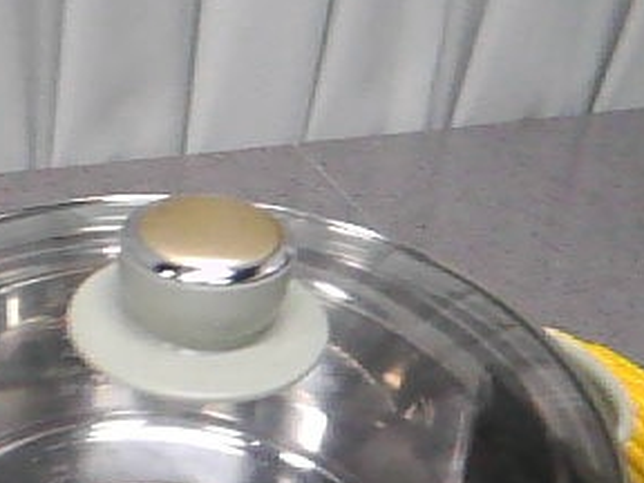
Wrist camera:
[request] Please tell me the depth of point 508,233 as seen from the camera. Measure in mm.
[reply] Around 717 mm
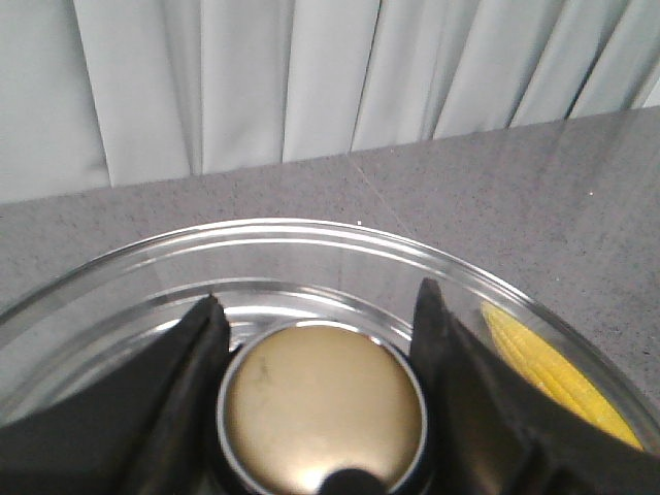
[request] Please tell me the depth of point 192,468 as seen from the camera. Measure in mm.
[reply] Around 94 mm
